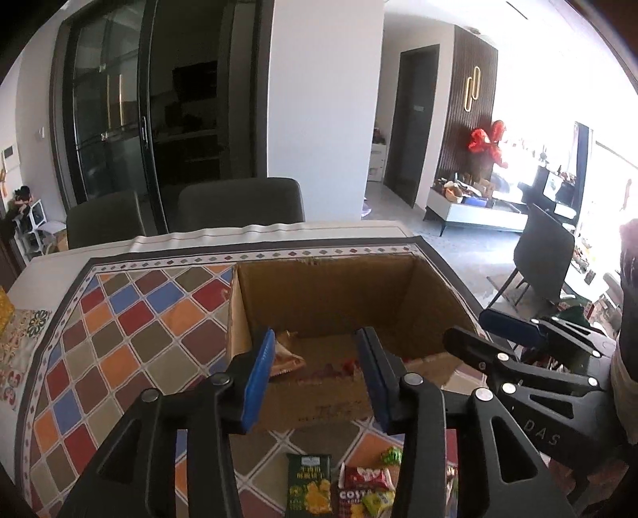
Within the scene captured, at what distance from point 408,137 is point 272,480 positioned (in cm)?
356.8

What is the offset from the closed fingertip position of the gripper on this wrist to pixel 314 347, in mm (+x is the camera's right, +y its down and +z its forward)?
(-2, 77, 219)

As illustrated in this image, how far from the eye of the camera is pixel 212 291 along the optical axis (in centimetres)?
44.0

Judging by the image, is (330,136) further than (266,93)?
Yes

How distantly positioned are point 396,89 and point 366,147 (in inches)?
90.90

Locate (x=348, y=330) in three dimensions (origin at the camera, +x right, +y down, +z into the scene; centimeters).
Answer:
(5.1, 9.2, 36.9)

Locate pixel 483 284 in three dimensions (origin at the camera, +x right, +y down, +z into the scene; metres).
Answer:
(1.376, 0.113, 1.680)

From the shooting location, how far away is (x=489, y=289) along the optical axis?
162.7cm

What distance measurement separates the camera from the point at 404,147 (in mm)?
2995

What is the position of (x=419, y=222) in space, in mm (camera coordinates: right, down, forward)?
(1127, -533, 2471)

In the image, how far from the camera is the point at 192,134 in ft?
8.23

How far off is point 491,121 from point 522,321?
2990mm

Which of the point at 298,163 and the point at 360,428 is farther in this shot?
the point at 298,163

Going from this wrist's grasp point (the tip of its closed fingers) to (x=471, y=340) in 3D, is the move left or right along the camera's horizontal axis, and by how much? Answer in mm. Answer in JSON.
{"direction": "right", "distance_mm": 92}

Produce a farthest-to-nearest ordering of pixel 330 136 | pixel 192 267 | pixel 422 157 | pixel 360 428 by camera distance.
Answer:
pixel 422 157, pixel 330 136, pixel 192 267, pixel 360 428

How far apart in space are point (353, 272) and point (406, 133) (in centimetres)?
340.3

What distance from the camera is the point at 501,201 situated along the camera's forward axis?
234.7cm

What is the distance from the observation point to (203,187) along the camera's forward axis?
0.61 m

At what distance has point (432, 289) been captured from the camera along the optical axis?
0.28 m

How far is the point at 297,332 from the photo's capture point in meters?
0.35

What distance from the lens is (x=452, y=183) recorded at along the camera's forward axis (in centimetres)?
201.6

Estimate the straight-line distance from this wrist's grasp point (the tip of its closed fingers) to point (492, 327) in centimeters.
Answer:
13.8

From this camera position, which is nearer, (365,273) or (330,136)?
(365,273)

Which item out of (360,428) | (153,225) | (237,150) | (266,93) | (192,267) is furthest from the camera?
(153,225)

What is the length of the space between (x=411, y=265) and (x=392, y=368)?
24.0 cm

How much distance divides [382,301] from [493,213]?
269.8cm

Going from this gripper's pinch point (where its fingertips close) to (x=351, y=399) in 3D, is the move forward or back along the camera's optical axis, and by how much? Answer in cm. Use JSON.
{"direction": "forward", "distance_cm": 6.5}
